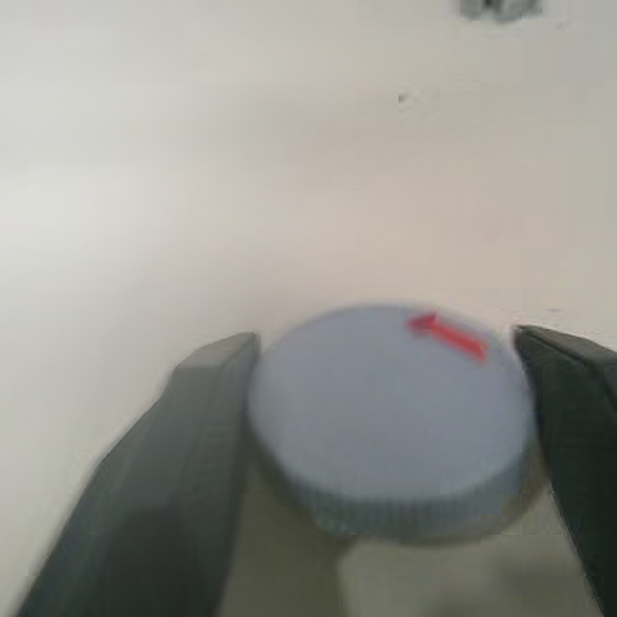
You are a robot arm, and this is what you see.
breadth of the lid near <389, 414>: 4.6 cm.
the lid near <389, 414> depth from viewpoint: 7.9 cm.
